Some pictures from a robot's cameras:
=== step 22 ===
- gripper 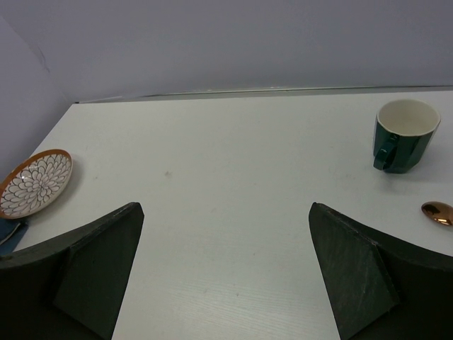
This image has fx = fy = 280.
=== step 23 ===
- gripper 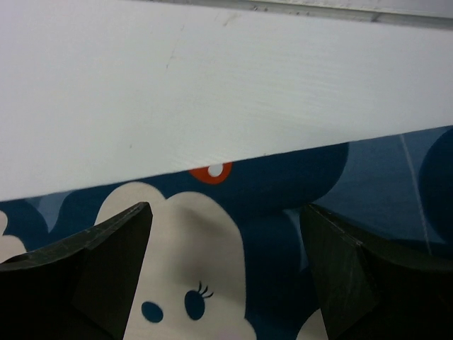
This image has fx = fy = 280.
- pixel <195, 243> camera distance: 6.6 in
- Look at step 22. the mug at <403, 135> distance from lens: 15.5 in
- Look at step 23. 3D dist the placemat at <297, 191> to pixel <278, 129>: 1.5 in
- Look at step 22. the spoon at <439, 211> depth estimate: 16.6 in
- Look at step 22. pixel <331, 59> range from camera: 24.7 in
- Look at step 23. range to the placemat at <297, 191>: 6.0 in
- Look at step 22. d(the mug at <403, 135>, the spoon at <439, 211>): 5.4 in
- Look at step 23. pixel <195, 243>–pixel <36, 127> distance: 7.1 in
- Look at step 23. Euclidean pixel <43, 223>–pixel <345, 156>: 8.7 in
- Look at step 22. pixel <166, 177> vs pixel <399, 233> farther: Pixel <166, 177>
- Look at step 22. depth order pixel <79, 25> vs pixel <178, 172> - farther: Pixel <79, 25>
